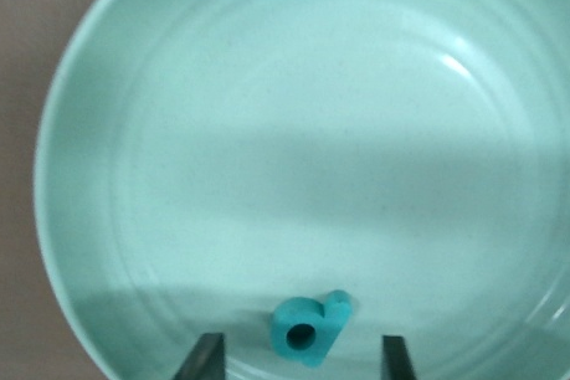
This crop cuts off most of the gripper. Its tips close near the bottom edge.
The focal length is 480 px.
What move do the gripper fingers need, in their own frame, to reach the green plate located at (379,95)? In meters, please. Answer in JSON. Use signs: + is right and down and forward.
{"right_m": 0.025, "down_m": -0.090, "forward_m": 0.009}

